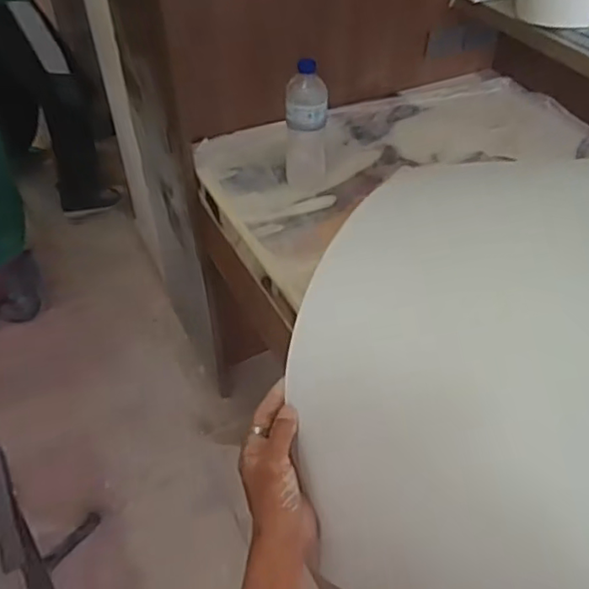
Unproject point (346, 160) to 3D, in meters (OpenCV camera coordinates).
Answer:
(0.113, -0.289, 1.243)

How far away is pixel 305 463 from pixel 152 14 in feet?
2.67

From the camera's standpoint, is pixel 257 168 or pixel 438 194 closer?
pixel 438 194

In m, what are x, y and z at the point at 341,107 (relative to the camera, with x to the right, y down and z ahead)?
(0.115, -0.456, 1.399)

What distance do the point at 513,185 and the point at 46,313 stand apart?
168.5 centimetres

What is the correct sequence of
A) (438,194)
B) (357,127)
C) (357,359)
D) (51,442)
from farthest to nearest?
(51,442)
(357,127)
(438,194)
(357,359)

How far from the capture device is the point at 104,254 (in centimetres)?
231.0

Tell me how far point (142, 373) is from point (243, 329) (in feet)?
1.72

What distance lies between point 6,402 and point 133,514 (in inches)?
21.21

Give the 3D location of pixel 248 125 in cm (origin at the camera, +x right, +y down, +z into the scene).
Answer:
(-9.7, -37.1, 127.9)

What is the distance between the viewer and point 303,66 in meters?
1.01

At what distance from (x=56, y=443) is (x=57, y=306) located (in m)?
0.59

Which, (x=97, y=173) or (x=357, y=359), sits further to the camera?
(x=97, y=173)

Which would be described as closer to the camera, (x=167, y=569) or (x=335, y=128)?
(x=335, y=128)

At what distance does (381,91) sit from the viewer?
1.45 metres

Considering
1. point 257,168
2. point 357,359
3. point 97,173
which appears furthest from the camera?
point 97,173

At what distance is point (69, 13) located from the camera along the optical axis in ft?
7.29

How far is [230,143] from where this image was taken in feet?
4.14

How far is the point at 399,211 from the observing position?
751 millimetres

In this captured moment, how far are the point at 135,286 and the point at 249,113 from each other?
1077 millimetres

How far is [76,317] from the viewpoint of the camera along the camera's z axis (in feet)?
6.77

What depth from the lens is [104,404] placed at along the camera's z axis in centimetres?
178.2

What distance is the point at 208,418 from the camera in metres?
1.69
